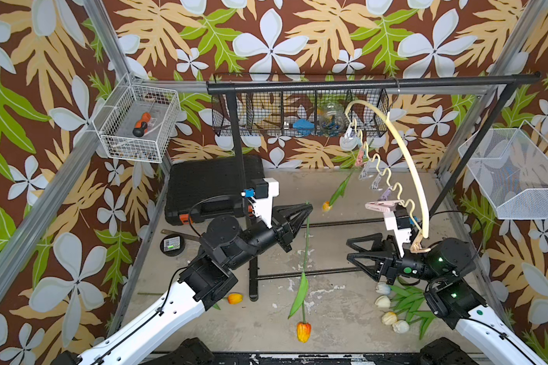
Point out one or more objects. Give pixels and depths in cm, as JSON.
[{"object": "blue object in basket", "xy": [302, 126], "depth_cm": 96.5}, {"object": "white wire basket", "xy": [137, 123], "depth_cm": 81.5}, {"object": "black plastic tool case", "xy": [187, 199], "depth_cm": 102.7}, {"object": "round black digital scale", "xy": [175, 245], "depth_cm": 97.6}, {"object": "red black screwdriver", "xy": [141, 127], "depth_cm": 81.3}, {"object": "white mesh basket", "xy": [521, 175], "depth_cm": 82.6}]
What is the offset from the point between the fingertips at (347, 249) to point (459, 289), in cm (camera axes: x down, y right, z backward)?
7.0, 21.1, 5.3
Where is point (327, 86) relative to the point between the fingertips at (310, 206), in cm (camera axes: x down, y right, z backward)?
-21.9, 2.4, 8.9
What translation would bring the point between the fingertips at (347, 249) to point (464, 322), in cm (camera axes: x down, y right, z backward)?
11.5, 19.4, 9.9
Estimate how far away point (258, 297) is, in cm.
88.8
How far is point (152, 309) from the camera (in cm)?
46.5
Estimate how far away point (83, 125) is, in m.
0.751
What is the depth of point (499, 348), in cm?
47.7
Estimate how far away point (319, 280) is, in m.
0.924
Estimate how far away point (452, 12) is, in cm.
79.8
